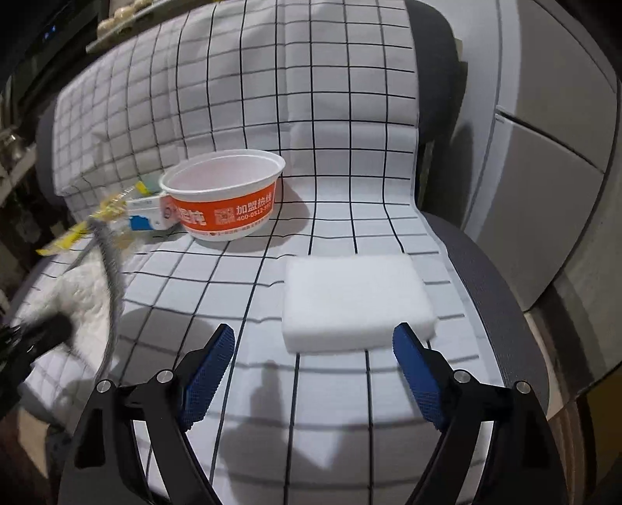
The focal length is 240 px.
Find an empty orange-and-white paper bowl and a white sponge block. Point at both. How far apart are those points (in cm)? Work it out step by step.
Empty orange-and-white paper bowl: pixel (226, 202), depth ≈ 20.6 cm
White sponge block: pixel (354, 303), depth ≈ 15.0 cm
Difference across the image ≈ 13.5 cm
Depth difference = 20.6 − 15.0 = 5.6 cm
Total distance = √(difference across the image² + depth difference²) = √(13.5² + 5.6²) = 14.6 cm
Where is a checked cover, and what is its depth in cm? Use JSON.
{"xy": [350, 117], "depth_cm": 25.7}
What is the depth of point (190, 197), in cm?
19.6
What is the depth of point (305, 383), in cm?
14.0
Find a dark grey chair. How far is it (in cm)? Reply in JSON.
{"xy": [486, 280], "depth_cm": 19.1}
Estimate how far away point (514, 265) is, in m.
0.431
